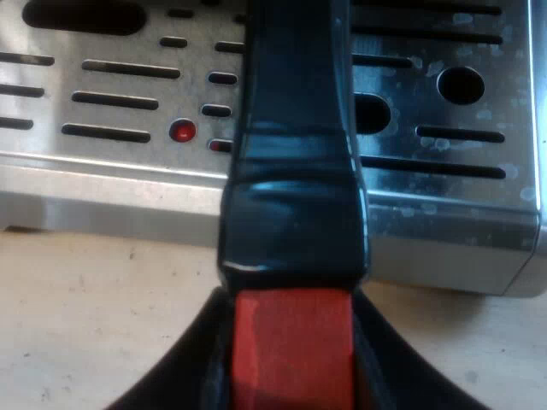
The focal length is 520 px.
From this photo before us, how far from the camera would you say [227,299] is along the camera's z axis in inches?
3.79

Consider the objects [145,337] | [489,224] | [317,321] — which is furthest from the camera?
[145,337]

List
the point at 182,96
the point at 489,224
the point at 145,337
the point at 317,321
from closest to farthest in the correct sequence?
the point at 317,321 → the point at 489,224 → the point at 182,96 → the point at 145,337

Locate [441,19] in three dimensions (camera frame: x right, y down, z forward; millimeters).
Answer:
(69, -84, 226)

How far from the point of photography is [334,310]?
89 millimetres

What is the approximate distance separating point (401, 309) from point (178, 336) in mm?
103

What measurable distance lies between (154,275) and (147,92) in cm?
8.6

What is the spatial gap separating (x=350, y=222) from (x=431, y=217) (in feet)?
0.37

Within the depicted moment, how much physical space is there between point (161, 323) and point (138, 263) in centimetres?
3.1

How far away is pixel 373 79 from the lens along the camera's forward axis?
21.7cm

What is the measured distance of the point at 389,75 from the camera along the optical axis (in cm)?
21.8

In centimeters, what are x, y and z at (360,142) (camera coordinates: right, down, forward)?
(3.1, -2.9, 20.7)

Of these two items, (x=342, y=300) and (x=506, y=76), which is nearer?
(x=342, y=300)

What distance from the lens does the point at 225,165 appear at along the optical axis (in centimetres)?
20.8

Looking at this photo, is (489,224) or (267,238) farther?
(489,224)

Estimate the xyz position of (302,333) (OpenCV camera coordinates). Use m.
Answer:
(0.004, 0.020, 0.088)

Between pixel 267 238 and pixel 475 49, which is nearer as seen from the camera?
pixel 267 238

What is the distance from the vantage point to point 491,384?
229mm

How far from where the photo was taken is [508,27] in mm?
224

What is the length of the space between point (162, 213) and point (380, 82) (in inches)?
4.14

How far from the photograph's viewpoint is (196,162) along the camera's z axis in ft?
0.68

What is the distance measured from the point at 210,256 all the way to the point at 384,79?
114 mm

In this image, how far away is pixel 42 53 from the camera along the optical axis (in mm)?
225
